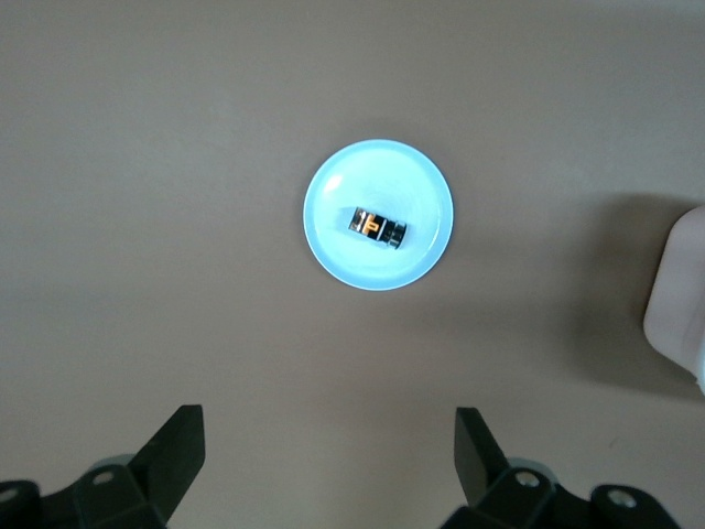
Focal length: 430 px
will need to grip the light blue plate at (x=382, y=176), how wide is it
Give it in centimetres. Close to 18.3 cm.
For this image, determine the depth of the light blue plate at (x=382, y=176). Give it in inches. Roughly 21.0 in.
